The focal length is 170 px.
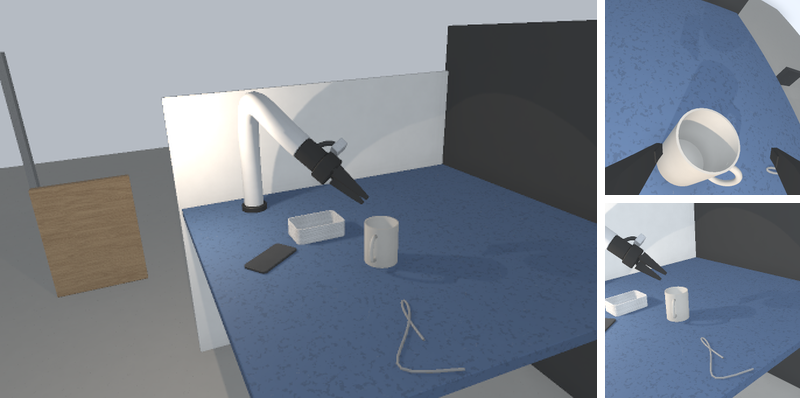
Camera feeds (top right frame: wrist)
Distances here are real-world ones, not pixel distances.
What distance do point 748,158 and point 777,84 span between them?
34.7 centimetres

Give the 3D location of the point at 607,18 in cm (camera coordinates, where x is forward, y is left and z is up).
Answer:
(39.6, 26.4, 21.6)

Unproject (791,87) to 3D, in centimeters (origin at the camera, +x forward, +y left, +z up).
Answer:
(207.0, -116.9, 14.0)

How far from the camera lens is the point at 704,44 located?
51.7 cm

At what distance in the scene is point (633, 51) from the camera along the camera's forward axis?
37.3cm

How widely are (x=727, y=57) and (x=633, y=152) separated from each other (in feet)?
1.310

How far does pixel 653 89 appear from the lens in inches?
13.51

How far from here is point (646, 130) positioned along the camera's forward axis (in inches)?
11.33

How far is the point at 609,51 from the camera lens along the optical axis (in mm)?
342

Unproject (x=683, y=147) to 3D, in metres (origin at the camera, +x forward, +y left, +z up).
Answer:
(0.297, 0.035, -0.087)

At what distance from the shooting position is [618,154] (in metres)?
0.243

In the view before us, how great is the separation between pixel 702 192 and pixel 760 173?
14.4cm

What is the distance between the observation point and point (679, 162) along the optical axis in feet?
0.620

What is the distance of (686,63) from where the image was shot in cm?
43.0

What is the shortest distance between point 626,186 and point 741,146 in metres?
0.314

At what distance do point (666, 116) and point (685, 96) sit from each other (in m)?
0.069

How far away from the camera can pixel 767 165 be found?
1.176 feet
